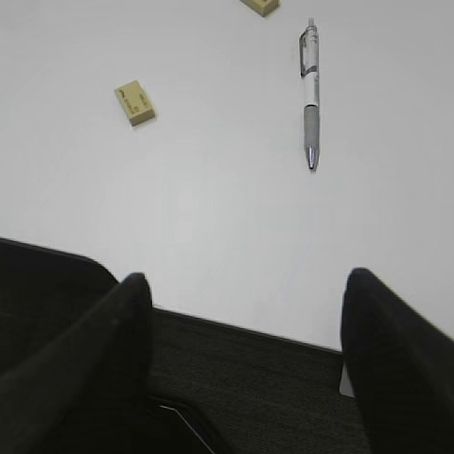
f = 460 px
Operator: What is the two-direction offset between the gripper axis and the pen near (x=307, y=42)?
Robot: Translate 2.2 inches to the right and 1.5 inches up.
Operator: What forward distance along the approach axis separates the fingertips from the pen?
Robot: I'd say 12.7 inches.
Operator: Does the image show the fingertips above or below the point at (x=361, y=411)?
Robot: The fingertips appear above the point at (x=361, y=411) in the image.
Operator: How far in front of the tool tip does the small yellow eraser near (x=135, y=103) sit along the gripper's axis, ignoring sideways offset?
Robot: 11.1 inches more.
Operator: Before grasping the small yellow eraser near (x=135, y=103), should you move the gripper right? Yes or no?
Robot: no
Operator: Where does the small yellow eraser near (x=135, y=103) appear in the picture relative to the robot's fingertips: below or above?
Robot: The small yellow eraser near (x=135, y=103) appears above the robot's fingertips in the picture.
